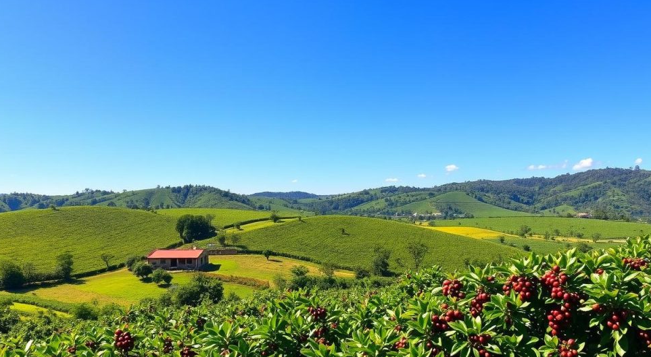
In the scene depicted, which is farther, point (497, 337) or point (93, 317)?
point (93, 317)

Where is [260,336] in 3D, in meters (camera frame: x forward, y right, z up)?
(5.08, -0.99, -2.42)

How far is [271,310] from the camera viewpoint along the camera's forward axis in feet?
23.4

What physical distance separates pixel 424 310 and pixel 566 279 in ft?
6.74

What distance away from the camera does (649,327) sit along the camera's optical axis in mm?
4014

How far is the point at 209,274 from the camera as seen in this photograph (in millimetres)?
78650

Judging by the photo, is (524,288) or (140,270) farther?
(140,270)

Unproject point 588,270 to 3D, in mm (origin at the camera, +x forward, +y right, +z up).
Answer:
(5215, 4165, -1474)

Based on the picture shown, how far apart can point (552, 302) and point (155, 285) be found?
270 feet

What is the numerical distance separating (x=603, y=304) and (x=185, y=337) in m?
6.96

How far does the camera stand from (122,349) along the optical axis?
5.92m

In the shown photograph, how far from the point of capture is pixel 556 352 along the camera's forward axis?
4.34m

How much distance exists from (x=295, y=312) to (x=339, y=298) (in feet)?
47.5

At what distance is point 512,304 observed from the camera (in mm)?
4885

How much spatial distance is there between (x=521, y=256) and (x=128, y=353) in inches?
279

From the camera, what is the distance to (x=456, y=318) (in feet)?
15.8

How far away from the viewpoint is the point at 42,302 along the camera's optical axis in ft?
184

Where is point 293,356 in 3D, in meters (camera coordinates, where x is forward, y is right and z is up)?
(5.28, -0.50, -2.84)

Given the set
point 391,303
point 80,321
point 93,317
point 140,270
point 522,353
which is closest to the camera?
point 522,353

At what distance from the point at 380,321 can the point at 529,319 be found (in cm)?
230

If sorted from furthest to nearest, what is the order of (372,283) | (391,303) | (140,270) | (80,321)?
(140,270) → (372,283) → (80,321) → (391,303)

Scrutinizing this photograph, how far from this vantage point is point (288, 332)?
214 inches
